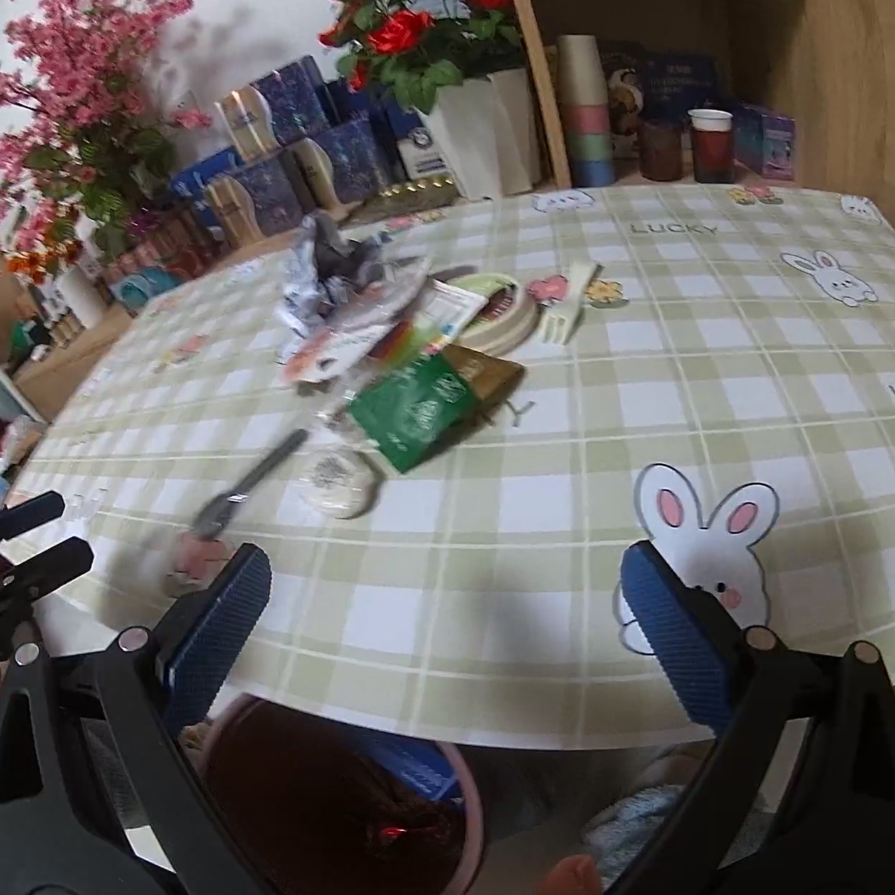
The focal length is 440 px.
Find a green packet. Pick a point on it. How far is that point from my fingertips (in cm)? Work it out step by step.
Where the fingertips would meet: at (451, 546), depth ≈ 12.9 cm
Green packet: at (405, 411), depth ≈ 23.7 cm
Ahead = object depth - fingertip depth = 23.7 - 12.9 = 10.8 cm
Right of the fingertips ≈ -2.4 cm
Down from the fingertips ≈ -4.4 cm
Total distance = √(ahead² + right² + down²) = √(10.8² + (-2.4)² + (-4.4)²) = 11.9 cm
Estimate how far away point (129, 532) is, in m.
0.267
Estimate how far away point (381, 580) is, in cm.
19.8
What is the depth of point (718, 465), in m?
0.189
